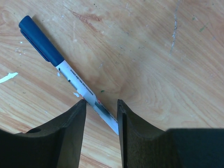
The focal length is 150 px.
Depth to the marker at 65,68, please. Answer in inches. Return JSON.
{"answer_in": 5.1}
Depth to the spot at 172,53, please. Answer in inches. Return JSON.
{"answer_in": 5.1}
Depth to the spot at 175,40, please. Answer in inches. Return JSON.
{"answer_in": 4.9}
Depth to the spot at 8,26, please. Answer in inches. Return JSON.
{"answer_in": 4.7}
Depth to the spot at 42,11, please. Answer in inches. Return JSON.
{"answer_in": 4.5}
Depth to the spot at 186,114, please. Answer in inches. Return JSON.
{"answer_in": 6.2}
